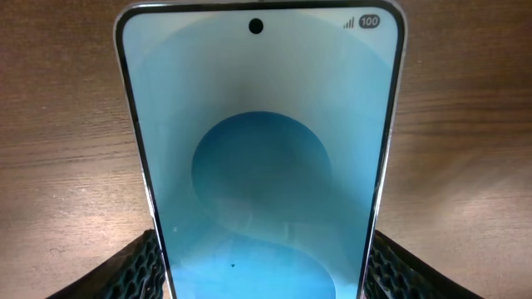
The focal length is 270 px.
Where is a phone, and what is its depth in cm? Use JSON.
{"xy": [261, 80], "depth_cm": 6.7}
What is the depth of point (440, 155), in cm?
23.3
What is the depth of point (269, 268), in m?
0.09
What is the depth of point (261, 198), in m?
0.08
